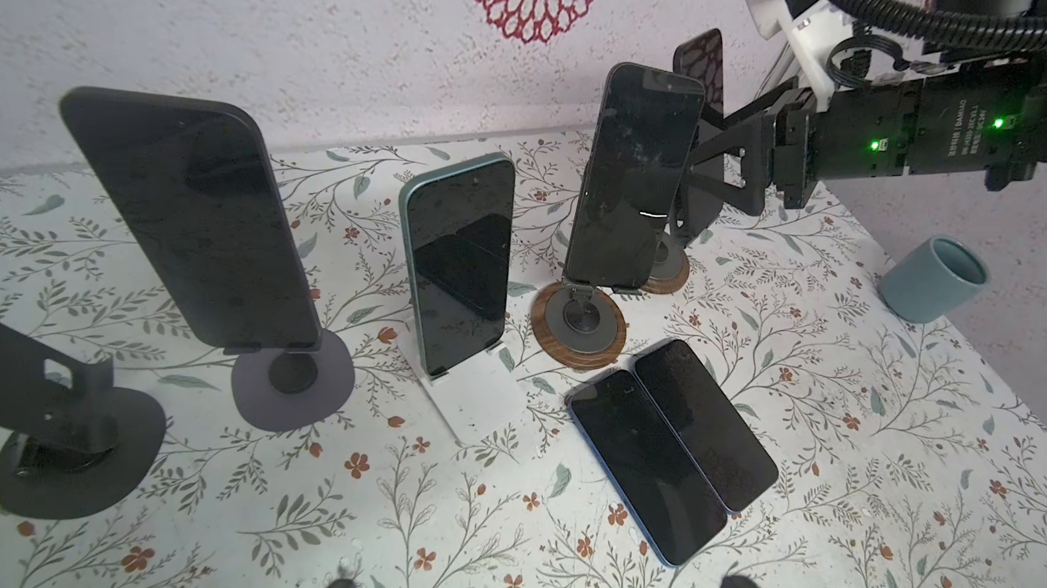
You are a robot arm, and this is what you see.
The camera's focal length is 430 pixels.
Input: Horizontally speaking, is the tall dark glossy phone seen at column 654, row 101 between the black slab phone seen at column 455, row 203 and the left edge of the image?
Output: No.
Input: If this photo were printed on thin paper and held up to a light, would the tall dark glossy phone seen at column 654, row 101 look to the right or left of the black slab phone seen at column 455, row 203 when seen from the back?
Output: Left.
